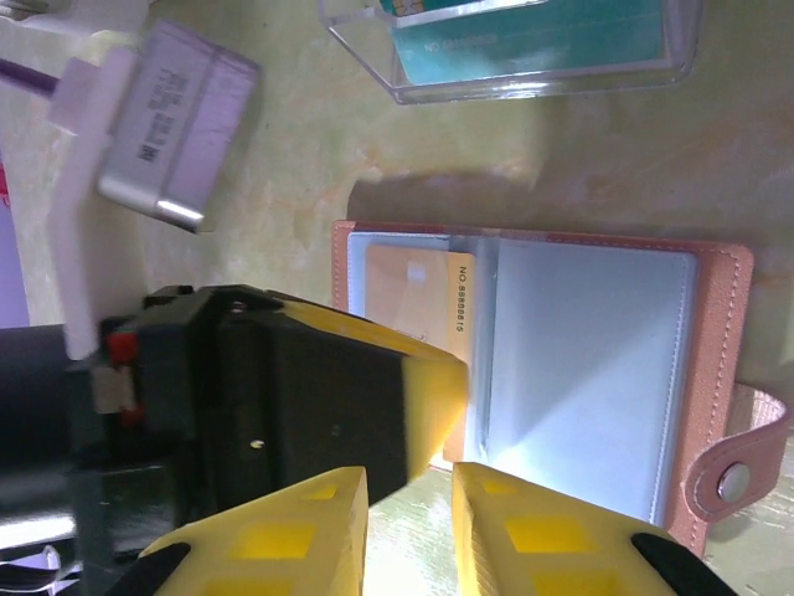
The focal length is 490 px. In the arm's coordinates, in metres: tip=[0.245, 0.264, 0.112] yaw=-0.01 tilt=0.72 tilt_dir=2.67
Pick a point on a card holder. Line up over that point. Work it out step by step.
Card holder: pixel (583, 360)
Spot straight below the gripper: (568, 377)
Gap right in the image ≈ 0.004 m
Gap up in the image ≈ 0.007 m
Image right, in the arm's axes = (cos(yaw), sin(yaw)) = (cos(-0.01), sin(-0.01)) = (1.000, -0.010)
Image up, in the arm's axes = (-sin(yaw), cos(yaw)) = (0.010, 1.000)
Move = gap right × image right + gap up × image up = 0.004 × (1.000, -0.010) + 0.007 × (0.010, 1.000) = (0.004, 0.007) m
Target = tip + move = (0.245, 0.264) + (0.004, 0.007) = (0.249, 0.271) m
Distance to move = √(0.004² + 0.007²) = 0.008 m
Already lined up (within 0.02 m)? 0.008 < 0.02, so yes
